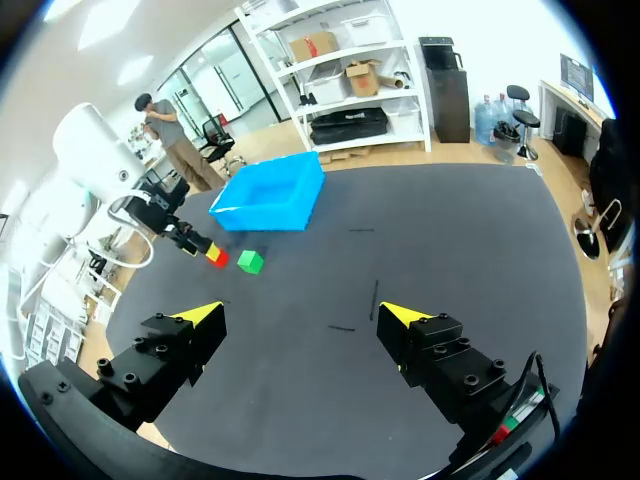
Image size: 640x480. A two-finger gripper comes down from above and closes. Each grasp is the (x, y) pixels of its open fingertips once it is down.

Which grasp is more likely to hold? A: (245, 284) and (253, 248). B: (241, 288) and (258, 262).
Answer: A

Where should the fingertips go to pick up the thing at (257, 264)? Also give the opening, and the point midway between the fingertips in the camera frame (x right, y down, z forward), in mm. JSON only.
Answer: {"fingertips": [[244, 276], [260, 253]], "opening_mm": 53, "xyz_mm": [-103, 58, 378]}

